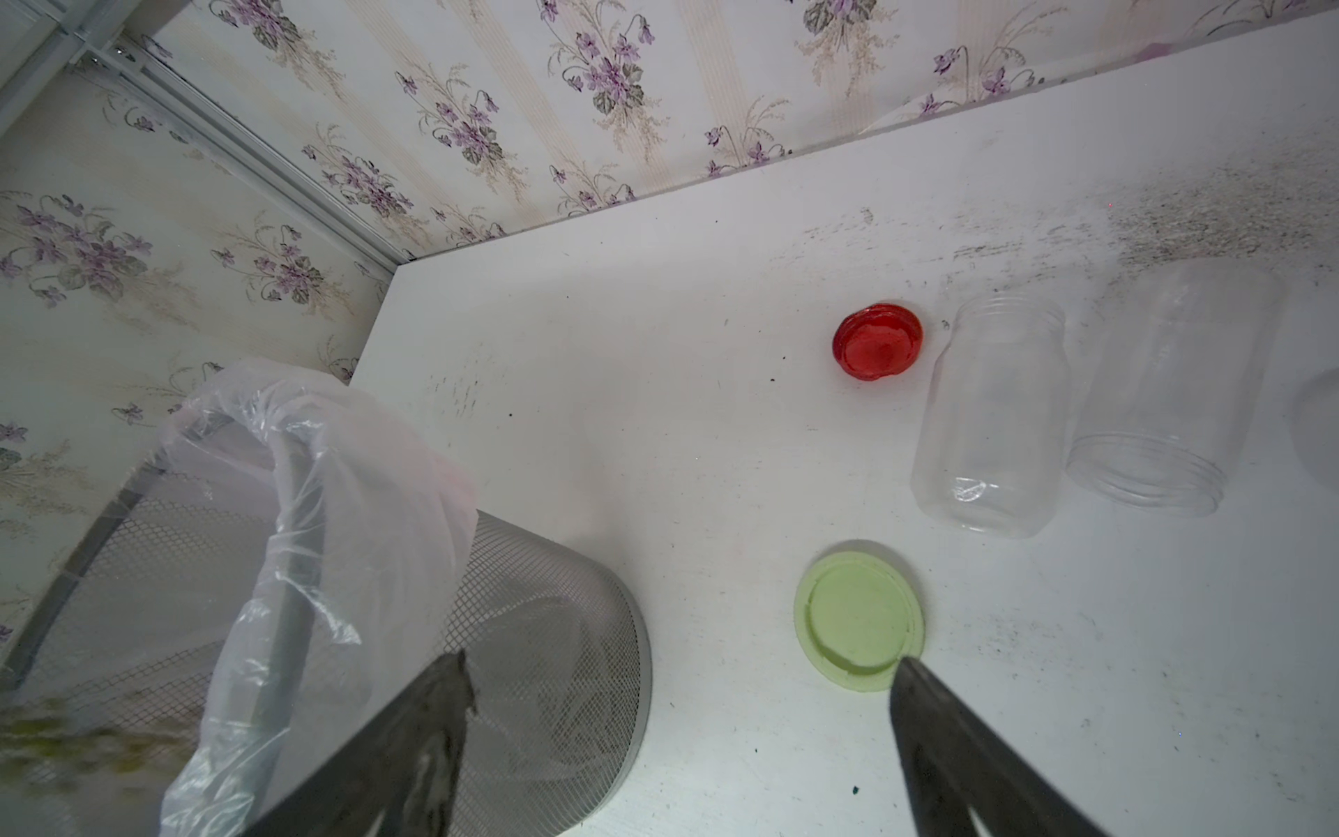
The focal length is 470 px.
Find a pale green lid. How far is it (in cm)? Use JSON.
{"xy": [858, 608], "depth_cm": 31.1}
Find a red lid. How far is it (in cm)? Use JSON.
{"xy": [876, 341], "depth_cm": 37.8}
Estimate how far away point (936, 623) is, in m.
0.295
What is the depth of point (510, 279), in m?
0.644
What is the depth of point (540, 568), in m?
0.295
